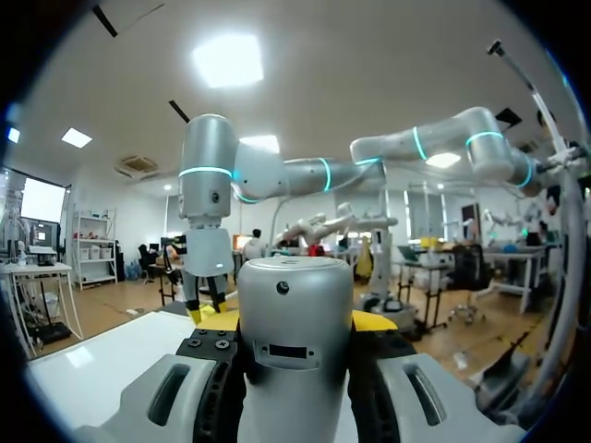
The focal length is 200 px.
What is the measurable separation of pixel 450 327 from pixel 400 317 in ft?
2.46

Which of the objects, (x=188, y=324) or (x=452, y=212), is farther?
(x=452, y=212)

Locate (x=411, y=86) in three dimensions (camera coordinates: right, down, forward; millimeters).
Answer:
(1259, -1606, 1502)

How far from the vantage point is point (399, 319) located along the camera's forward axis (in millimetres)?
1514

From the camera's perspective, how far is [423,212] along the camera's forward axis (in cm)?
488.4

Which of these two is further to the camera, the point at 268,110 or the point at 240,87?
the point at 268,110

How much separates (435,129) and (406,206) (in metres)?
5.87

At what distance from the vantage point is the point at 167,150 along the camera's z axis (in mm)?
2753

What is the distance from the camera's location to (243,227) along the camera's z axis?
16.517 feet

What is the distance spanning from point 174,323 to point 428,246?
4.83 m

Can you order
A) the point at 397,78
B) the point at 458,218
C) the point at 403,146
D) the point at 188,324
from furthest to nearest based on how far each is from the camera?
the point at 458,218 → the point at 397,78 → the point at 403,146 → the point at 188,324

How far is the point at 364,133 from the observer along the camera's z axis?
271.2 centimetres

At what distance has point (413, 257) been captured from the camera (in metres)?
1.98

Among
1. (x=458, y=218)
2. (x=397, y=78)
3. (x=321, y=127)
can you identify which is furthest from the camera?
(x=458, y=218)

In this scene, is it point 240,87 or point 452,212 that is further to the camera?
point 452,212

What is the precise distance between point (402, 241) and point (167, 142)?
6253 mm

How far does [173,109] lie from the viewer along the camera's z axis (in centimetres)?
175.7

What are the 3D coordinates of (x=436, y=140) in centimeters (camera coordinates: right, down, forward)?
(36.3, -23.3, 38.9)

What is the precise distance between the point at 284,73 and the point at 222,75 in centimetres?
63.8

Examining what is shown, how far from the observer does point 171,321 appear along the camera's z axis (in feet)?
1.34

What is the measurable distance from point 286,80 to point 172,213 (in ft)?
16.04

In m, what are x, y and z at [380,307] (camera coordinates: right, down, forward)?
(0.801, 0.789, 1.709)

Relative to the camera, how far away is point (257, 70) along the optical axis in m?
1.40
